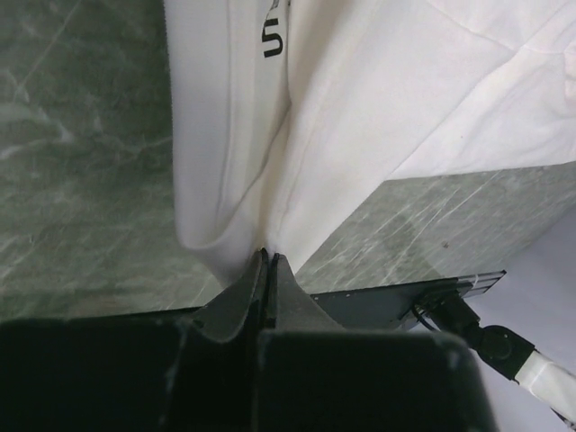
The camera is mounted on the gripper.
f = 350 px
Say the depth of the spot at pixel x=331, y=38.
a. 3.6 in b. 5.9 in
b
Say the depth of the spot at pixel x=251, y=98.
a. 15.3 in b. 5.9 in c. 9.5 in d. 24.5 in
b
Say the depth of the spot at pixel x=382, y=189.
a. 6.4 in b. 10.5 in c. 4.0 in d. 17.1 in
b
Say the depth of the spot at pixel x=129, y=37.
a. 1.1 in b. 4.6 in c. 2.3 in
b
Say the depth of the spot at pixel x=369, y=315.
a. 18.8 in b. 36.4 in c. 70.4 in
a
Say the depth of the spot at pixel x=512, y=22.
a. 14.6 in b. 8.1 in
b
